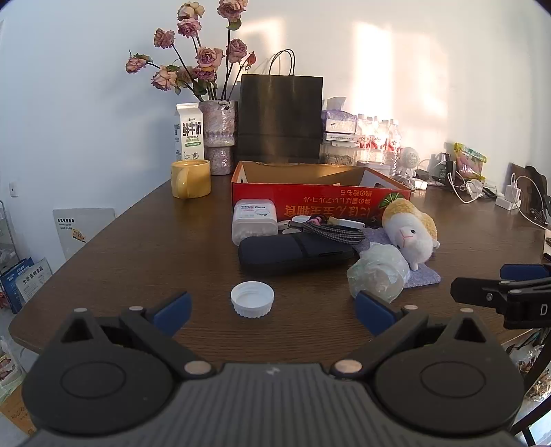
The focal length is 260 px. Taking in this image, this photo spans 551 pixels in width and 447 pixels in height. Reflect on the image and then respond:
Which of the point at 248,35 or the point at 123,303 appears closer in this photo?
the point at 123,303

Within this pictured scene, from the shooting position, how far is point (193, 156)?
70.7 centimetres

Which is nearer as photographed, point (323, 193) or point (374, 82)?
point (323, 193)

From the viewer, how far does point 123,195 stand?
91.4 centimetres

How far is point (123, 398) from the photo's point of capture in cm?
4.0

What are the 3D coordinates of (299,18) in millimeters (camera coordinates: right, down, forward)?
(89, -736, 668)

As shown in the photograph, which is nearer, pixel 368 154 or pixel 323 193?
pixel 323 193

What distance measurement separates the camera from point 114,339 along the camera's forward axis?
0.08 m

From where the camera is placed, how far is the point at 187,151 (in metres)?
0.69

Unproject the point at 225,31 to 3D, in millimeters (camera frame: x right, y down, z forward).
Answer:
(-168, -686, 685)

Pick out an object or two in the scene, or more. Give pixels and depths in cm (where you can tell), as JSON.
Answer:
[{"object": "open red cardboard box", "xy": [320, 199], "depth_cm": 42.0}, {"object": "sheep plush", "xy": [411, 232], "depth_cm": 28.6}, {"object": "black paper bag", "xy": [281, 116], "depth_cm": 72.4}, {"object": "coiled braided cable", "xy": [332, 230]}, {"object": "yellow mug", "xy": [190, 178], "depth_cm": 53.3}, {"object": "white cap", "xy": [252, 298], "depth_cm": 23.4}]

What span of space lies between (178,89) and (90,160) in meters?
0.55

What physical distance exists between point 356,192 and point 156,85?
0.59 metres

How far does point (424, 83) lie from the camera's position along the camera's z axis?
0.75 m

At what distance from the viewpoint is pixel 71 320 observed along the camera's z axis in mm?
67

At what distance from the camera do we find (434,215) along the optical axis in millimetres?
525

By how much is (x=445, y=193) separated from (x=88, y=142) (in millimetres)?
1387

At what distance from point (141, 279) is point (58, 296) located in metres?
0.12
